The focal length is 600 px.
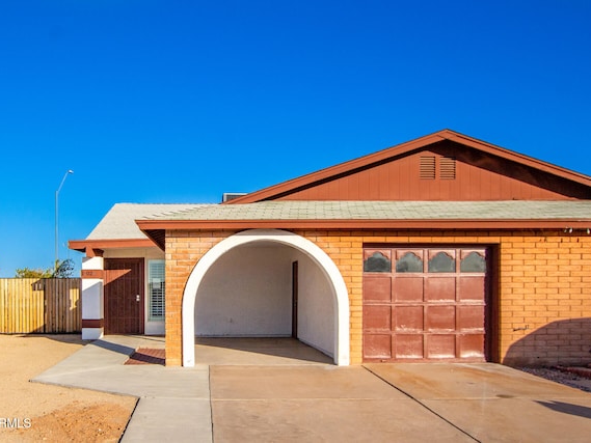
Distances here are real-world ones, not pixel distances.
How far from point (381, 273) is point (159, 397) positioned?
5.39 metres

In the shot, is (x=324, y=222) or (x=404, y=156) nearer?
(x=324, y=222)

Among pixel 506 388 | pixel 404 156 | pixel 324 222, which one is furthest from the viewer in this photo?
pixel 404 156

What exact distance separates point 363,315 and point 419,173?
3775 mm

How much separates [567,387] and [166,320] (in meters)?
7.29

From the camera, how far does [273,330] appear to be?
17.4 meters

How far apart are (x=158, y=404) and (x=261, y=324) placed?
9.01 m

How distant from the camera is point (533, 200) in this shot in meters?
14.0

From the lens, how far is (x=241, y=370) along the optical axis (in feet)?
37.1

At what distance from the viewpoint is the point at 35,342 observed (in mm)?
16400

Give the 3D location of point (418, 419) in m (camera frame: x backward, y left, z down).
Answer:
(-7.77, -1.59, 2.58)

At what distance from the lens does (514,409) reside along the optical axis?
8.37 m

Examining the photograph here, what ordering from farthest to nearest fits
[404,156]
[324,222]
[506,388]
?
[404,156]
[324,222]
[506,388]

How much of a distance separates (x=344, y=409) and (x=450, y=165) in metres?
7.39

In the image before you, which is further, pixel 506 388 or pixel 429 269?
pixel 429 269

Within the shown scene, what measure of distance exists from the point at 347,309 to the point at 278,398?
3375 millimetres

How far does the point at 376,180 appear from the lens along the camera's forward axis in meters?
13.8

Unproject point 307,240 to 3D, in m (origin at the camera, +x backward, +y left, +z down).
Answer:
(-11.91, -0.25, 0.37)

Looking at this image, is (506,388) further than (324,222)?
No

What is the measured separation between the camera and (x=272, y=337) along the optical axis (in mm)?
17135

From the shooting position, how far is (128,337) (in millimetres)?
16986

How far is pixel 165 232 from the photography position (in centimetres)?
1177

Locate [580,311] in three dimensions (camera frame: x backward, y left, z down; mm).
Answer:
(-12158, -5781, 1836)
